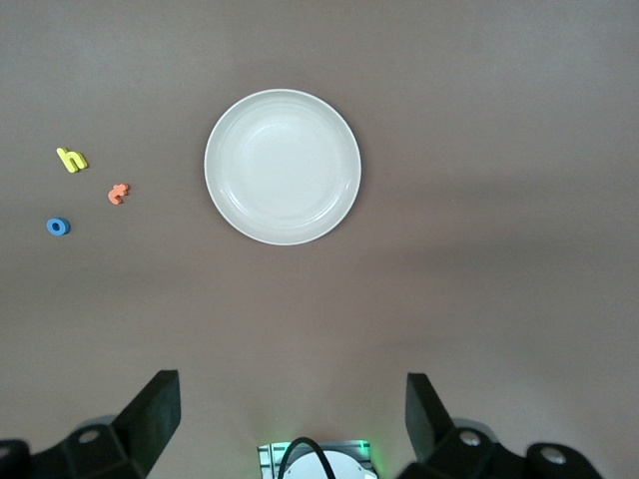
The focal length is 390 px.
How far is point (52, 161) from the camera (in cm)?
50.6
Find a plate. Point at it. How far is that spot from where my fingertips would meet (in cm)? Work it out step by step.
Where the fingertips would meet: at (296, 381), depth ≈ 16.4 cm
Plate: at (283, 164), depth ≈ 50.7 cm
Ahead = object depth - fingertip depth = 50.7 - 16.4 = 34.3 cm
Right of the fingertips ≈ -4.0 cm
Down from the fingertips ≈ -16.1 cm
Straight-line distance = √(ahead² + right² + down²) = √(34.3² + (-4.0)² + (-16.1)²) = 38.1 cm
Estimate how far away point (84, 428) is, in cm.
10.4
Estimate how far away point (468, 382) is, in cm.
63.3
